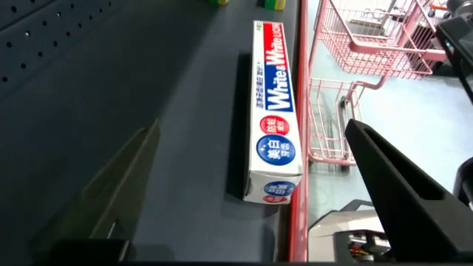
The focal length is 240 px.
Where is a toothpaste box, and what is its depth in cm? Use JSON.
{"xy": [275, 159], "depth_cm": 16.3}
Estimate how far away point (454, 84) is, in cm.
200.8
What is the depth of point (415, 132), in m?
1.564
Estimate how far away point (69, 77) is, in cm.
27.3
